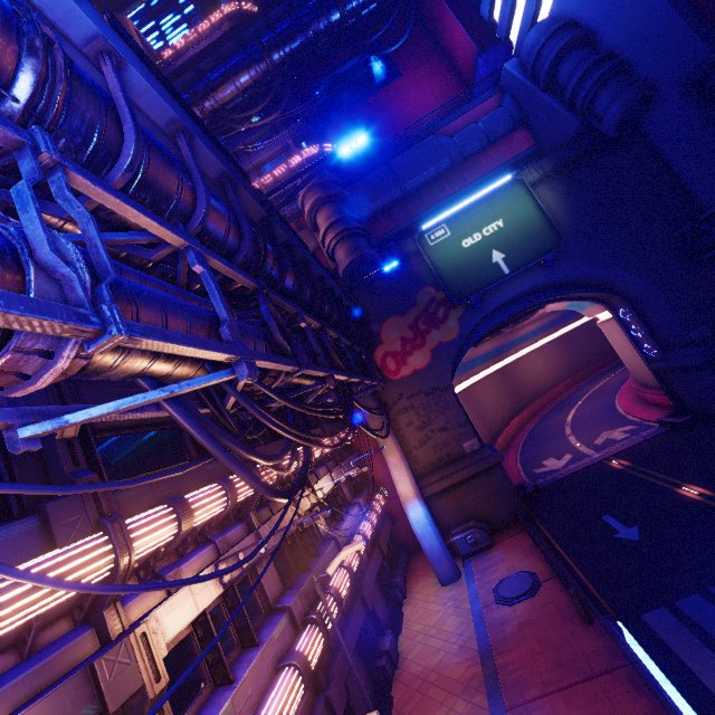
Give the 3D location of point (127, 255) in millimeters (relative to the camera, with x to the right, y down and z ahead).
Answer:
(-4731, -2107, 7367)

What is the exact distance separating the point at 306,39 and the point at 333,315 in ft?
113

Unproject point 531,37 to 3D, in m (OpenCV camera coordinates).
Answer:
(10.65, -19.61, 21.91)

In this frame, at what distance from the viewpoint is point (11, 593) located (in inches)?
189

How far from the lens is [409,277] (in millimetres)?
24078

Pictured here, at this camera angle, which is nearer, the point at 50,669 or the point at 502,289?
the point at 50,669

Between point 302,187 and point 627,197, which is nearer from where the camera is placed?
point 302,187

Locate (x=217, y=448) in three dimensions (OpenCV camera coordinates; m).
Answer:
(-2.19, 1.42, 5.58)

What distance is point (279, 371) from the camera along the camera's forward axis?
8.23 meters

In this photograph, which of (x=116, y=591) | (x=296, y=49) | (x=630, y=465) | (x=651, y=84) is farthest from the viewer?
(x=296, y=49)

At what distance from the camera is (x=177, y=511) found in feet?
24.9

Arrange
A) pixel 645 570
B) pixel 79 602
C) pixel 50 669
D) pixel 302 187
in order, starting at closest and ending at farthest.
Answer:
pixel 50 669 < pixel 79 602 < pixel 302 187 < pixel 645 570

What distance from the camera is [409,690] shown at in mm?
12719

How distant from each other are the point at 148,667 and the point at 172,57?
57.3m

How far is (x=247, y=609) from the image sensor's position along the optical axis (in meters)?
9.80

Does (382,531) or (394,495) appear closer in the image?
(382,531)

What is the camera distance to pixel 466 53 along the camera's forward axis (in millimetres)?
32531

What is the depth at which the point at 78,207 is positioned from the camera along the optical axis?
3.87 m

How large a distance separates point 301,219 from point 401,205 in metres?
7.95

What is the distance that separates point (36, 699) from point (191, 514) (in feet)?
10.9

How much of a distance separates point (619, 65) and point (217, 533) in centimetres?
2850

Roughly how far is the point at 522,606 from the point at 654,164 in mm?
25557

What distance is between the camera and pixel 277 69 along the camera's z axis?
35.2 metres
